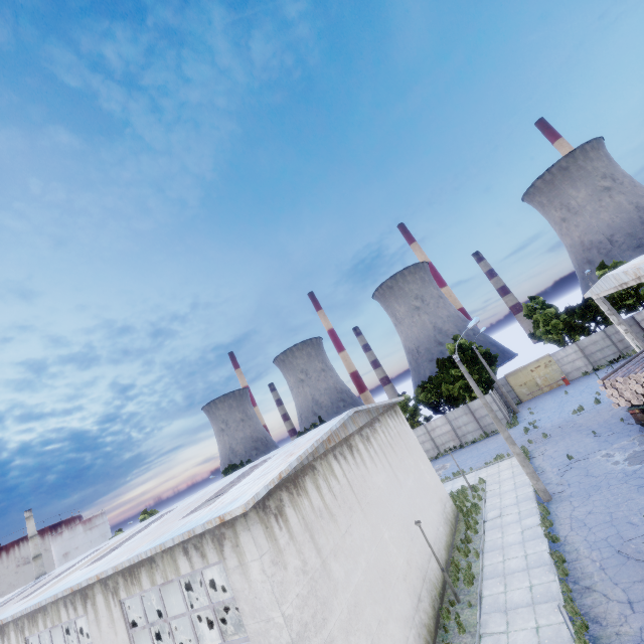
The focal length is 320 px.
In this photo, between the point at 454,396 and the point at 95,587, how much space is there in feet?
127

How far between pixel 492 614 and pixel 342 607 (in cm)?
665

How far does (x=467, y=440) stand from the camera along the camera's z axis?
36156mm

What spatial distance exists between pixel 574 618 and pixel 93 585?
16717 mm

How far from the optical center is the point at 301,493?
36.2ft

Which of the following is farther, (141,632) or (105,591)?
(141,632)

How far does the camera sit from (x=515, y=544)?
1528 centimetres

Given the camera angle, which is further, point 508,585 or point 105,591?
point 508,585

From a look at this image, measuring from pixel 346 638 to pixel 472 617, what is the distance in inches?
256

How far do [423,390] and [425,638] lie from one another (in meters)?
31.9

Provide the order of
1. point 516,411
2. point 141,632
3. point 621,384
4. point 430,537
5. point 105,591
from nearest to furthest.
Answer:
point 105,591 → point 430,537 → point 621,384 → point 141,632 → point 516,411

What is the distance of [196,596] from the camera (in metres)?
31.5

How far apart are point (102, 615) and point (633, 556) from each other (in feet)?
62.7

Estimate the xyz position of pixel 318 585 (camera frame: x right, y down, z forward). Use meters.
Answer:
(-0.10, 7.80, 9.54)

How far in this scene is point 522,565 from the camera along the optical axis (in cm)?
1381

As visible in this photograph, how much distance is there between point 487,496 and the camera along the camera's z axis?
70.5 ft

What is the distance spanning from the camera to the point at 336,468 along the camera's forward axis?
43.9 feet

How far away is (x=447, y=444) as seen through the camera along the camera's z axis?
122 ft

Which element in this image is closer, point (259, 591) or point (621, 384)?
point (259, 591)

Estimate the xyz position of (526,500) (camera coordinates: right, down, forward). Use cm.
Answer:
(1177, 1027, 1852)

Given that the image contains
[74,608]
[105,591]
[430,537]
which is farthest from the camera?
[430,537]

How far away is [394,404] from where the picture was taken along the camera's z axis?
2300 cm

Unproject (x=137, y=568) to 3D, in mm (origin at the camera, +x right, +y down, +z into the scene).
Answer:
(-6236, 8309, 10875)
